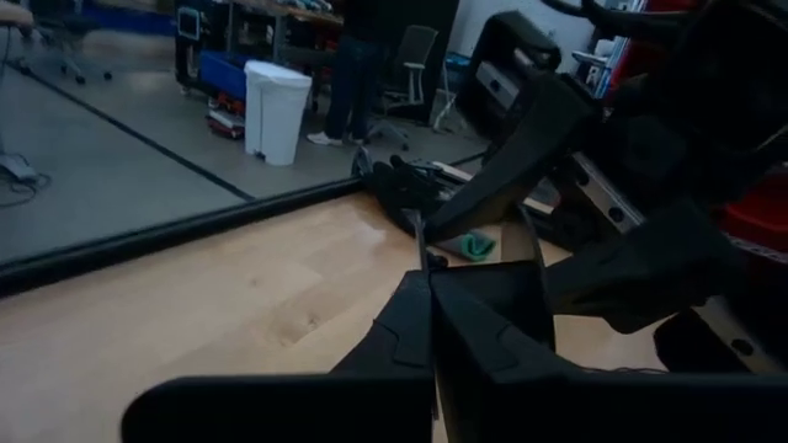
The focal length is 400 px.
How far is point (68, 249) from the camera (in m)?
0.318
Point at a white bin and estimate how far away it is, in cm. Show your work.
Position in the image: (277, 85)
Edges: (260, 153), (280, 66)
Size in the image = √((280 - 260)² + (153 - 66)²) = 89 px
Actual size ≈ 57.4 cm
Distance = focal length × actual size / size in the image = 400 × 57.4 / 89 = 258.0 cm
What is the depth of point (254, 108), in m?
2.569
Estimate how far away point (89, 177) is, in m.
1.980
